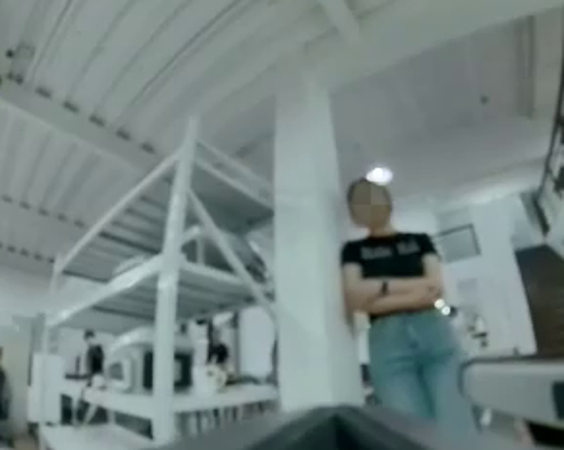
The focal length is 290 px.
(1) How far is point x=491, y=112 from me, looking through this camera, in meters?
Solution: Close to 5.466 meters.
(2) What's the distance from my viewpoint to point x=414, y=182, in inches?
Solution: Depth: 256.7 inches.
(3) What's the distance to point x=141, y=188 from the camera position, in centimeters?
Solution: About 120.2 centimeters from the camera.
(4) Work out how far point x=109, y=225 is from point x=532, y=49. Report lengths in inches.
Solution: It comes to 267.3 inches.
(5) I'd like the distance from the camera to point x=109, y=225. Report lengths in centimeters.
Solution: The camera is 148.9 centimeters from point x=109, y=225.
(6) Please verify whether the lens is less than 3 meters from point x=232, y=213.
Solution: Yes.
